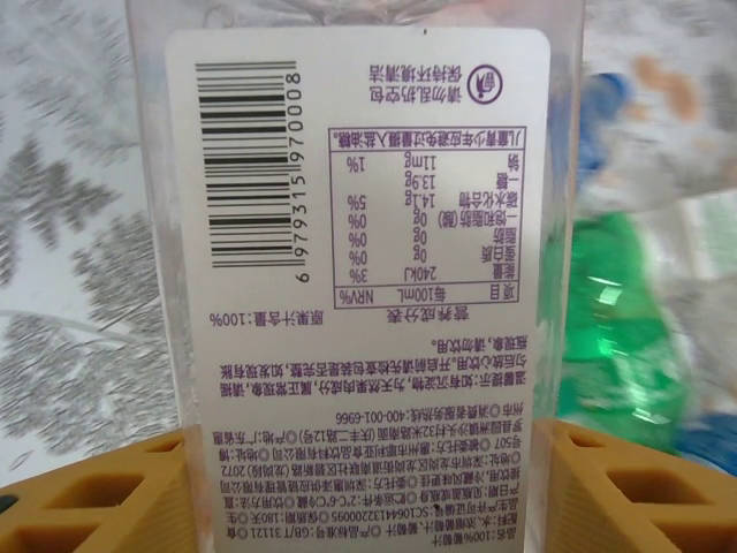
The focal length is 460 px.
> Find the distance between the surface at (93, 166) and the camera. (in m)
about 0.192 m
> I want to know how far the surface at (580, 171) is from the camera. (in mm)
about 229 mm
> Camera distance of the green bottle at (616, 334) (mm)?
about 228 mm
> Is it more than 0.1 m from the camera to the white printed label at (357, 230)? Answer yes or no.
no
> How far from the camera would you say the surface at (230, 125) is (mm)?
about 58 mm
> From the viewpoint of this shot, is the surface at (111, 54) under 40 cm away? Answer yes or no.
yes
